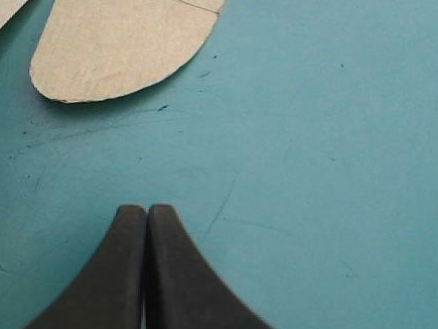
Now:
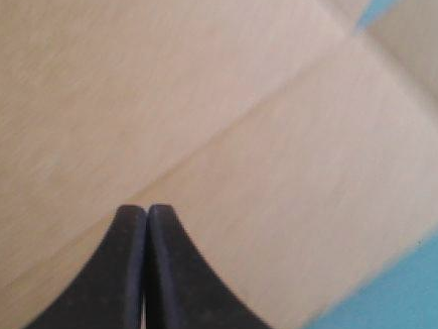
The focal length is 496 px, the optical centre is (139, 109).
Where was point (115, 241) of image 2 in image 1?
on the gripper
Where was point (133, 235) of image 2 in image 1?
on the gripper
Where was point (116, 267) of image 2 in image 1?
on the gripper
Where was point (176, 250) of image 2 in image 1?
on the gripper
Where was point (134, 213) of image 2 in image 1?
on the gripper
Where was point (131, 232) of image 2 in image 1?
on the gripper
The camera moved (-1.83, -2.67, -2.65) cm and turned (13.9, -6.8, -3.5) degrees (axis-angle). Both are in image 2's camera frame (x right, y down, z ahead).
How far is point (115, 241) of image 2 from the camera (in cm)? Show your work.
In image 1: it moves with the camera, so can't triangulate
Estimated depth ≈ 9.8 cm
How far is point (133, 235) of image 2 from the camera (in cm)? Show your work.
In image 1: it moves with the camera, so can't triangulate
Estimated depth ≈ 10.1 cm
